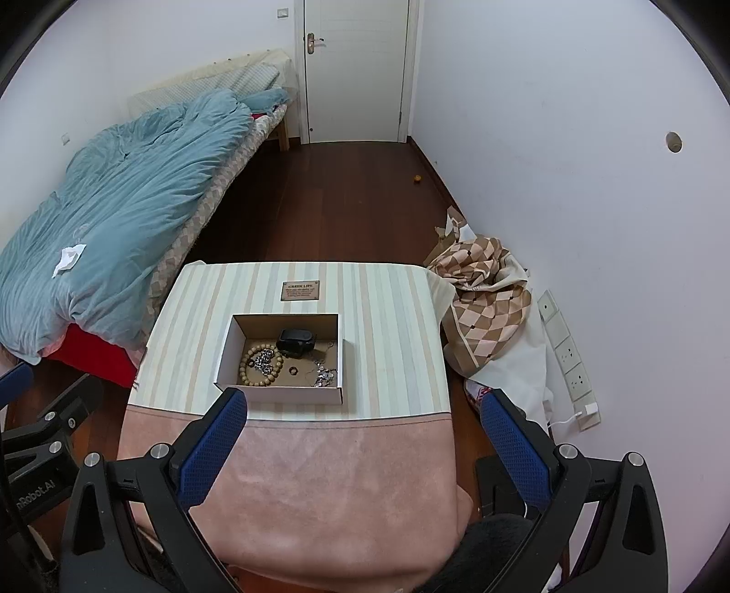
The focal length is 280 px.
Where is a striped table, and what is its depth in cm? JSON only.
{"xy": [393, 328], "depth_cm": 49.4}
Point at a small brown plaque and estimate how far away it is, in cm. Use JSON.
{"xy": [299, 290], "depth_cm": 53.9}
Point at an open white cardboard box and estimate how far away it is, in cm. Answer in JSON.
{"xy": [278, 393], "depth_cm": 36.4}
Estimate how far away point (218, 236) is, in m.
1.330
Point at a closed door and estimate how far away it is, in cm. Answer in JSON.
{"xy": [356, 69], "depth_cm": 160.8}
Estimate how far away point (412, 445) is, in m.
0.371
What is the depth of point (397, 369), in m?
0.446
